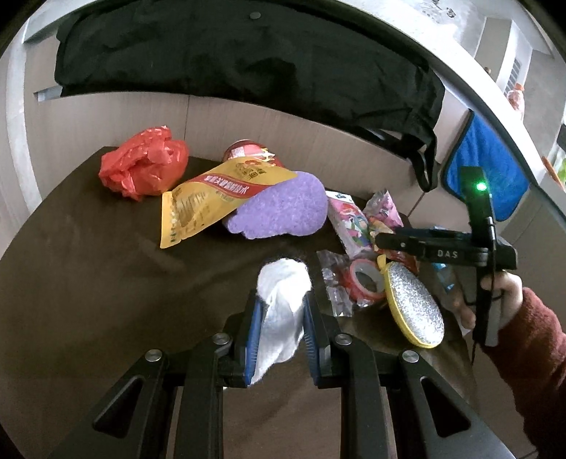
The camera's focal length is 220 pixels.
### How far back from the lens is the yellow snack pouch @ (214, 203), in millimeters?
206 millimeters, roughly.

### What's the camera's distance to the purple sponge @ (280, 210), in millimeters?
The depth is 212 millimeters.

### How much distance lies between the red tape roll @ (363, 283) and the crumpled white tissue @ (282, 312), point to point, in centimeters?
roughly 14.2 centimeters

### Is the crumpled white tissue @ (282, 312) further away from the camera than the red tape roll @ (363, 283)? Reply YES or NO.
NO

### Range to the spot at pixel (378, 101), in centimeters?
It's roughly 26.1 centimeters from the lens.

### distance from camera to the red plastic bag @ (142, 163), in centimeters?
Somewhere near 18.5 centimeters.

